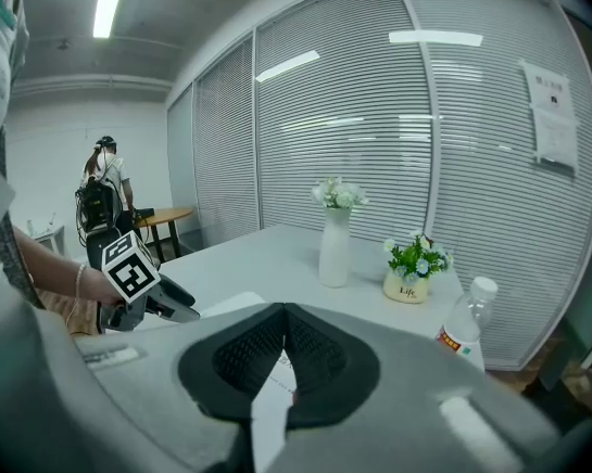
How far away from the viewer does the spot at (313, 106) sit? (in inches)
31.5
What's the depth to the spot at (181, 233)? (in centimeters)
246.8
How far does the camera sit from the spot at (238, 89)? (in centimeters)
102.5
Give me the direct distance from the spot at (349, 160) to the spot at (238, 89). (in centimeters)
116.3
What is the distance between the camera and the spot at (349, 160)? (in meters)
0.814
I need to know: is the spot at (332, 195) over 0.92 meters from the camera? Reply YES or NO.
NO
